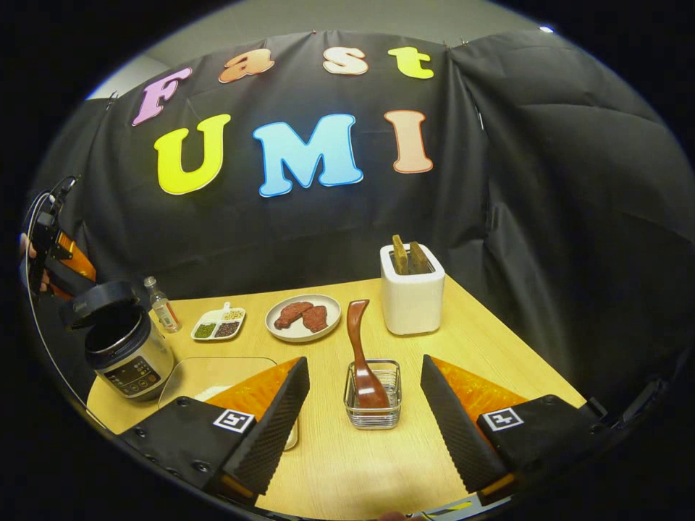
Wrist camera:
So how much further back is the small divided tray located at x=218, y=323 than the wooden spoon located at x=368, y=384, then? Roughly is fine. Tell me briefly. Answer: Looks like 0.31 metres.
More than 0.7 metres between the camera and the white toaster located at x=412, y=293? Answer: No.
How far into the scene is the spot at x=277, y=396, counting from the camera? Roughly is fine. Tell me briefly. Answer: 0.09 metres.
